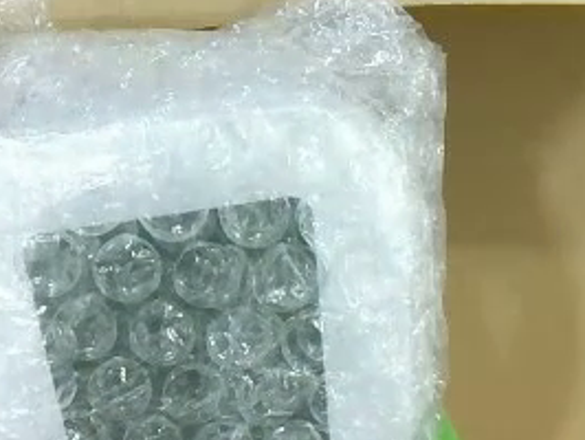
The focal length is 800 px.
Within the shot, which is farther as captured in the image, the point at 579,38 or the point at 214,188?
the point at 579,38

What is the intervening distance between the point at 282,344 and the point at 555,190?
134 millimetres

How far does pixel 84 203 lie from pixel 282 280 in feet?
0.09

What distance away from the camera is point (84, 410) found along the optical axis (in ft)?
0.35

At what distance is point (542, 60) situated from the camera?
207 millimetres

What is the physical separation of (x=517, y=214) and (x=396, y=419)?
0.390ft

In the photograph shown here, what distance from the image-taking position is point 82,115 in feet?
0.32

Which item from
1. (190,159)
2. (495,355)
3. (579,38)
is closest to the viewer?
(190,159)

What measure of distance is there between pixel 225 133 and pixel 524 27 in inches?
5.22

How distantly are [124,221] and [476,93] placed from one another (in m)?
0.14

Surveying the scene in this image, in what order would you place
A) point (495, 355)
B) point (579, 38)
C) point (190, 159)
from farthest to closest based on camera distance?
point (495, 355) → point (579, 38) → point (190, 159)

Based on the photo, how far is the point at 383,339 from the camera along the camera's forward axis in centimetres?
11.2

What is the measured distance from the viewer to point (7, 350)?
0.334 feet

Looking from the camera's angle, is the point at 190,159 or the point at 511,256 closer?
the point at 190,159

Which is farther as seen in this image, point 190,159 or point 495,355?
point 495,355

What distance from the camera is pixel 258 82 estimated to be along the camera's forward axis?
0.10 meters

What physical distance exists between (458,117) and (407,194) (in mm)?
113

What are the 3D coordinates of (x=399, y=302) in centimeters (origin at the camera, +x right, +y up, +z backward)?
(1.5, -1.1, -11.1)

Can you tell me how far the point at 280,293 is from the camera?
10.7 centimetres

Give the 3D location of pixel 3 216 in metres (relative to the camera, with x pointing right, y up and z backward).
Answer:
(-0.037, 0.000, -0.097)

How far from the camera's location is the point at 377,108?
106 millimetres

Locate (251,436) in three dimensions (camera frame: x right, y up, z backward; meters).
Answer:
(-0.005, -0.031, -0.112)

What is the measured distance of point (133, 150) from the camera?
0.10 meters
